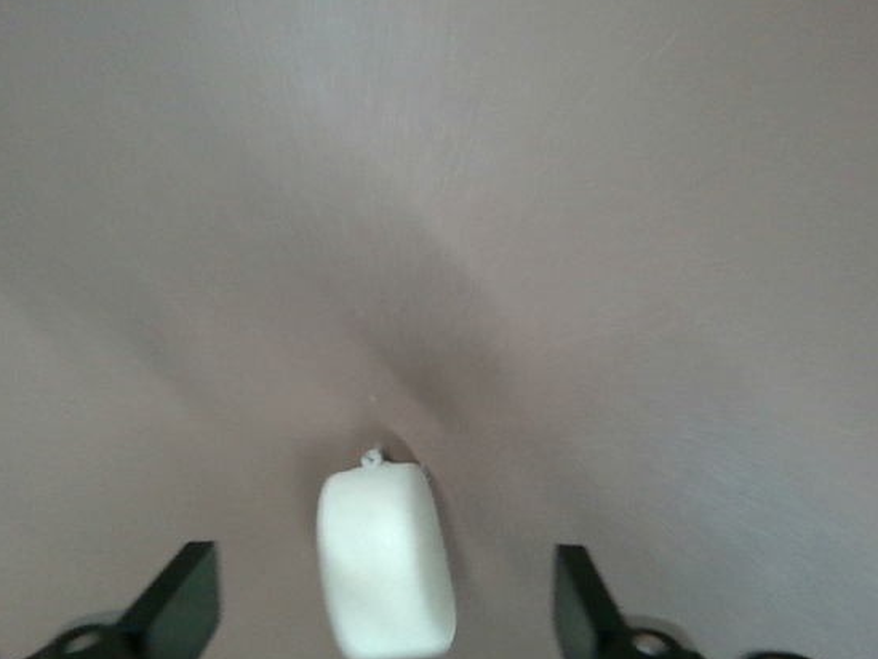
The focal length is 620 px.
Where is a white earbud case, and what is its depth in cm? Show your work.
Position in the image: (384, 565)
Opposite edges: (320, 567), (444, 546)
Size in the image = sqrt((444 - 320)^2 + (567 - 546)^2) = 126 px
True size: about 4.3 cm
Depth = focal length * true size / size in the image = 620 * 4.3 / 126 = 21.2 cm
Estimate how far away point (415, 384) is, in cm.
22.4
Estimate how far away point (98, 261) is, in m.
0.229
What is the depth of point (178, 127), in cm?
21.8
